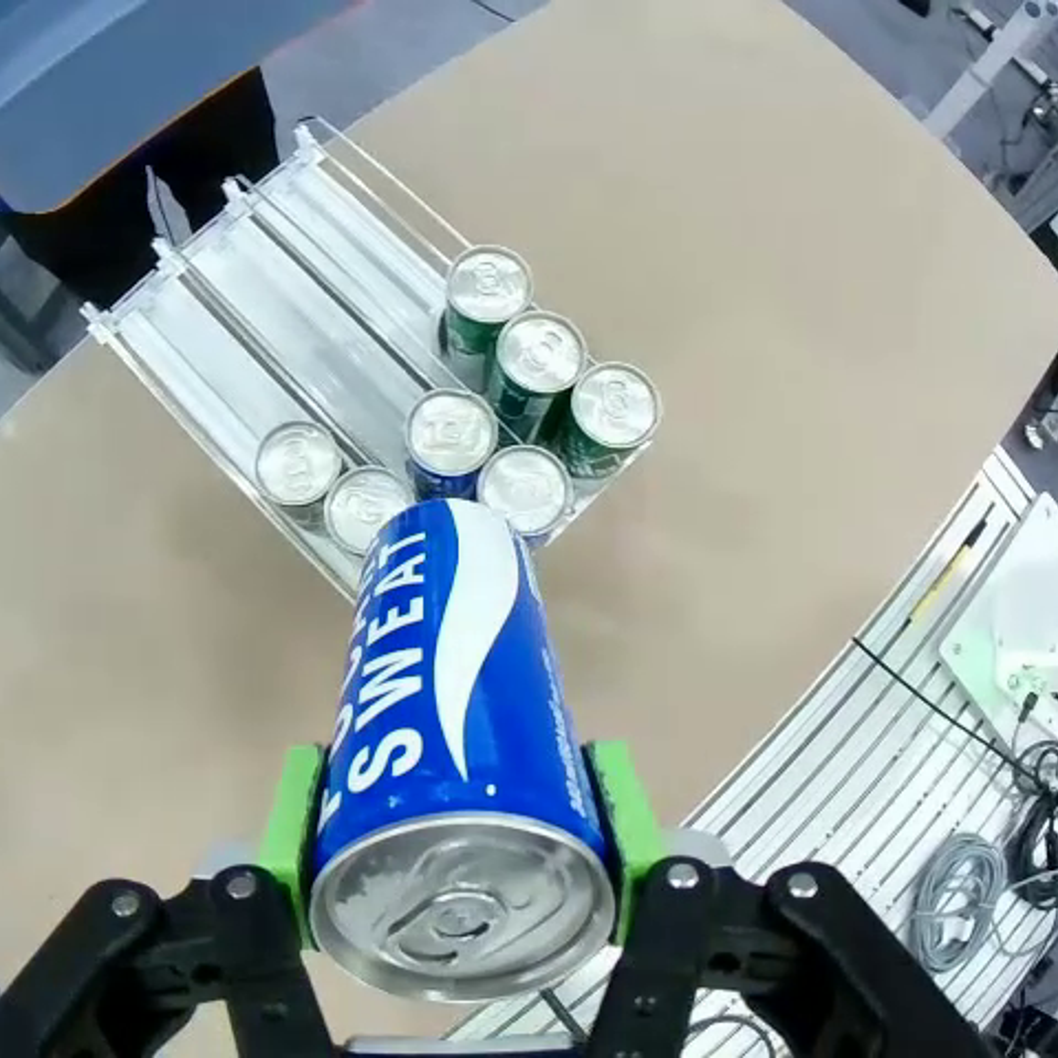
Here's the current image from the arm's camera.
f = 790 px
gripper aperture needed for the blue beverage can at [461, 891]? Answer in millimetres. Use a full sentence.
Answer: The estimated width of the blue beverage can at [461, 891] is 43 millimetres.
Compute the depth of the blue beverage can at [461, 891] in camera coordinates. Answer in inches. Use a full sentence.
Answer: From the lens, the blue beverage can at [461, 891] is about 4.4 inches away.
